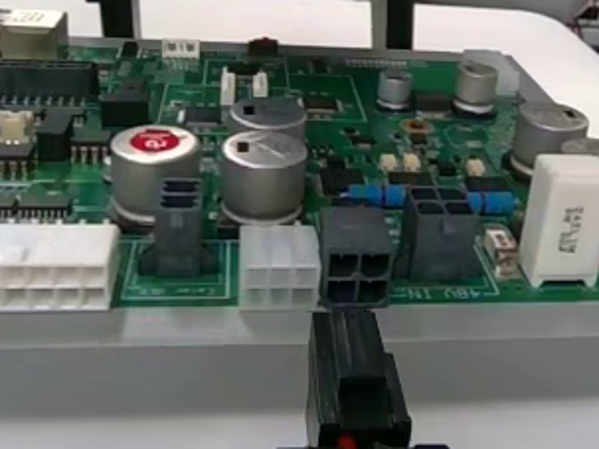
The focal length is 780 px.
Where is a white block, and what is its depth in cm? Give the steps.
Pixel: (568, 220)
Opposite edges: (555, 281), (581, 153)
Size in pixels = sqrt((581 - 555)**2 + (281 - 153)**2) = 131 px
Real size ~ 2.5 cm
Distance from the camera = focal length * real size / size in pixels = 780 * 2.5 / 131 = 14.9 cm
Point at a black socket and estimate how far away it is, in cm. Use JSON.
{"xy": [358, 252], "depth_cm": 13.3}
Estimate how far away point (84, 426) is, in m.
0.14
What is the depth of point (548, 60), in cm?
76.5
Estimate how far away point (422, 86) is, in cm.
24.0
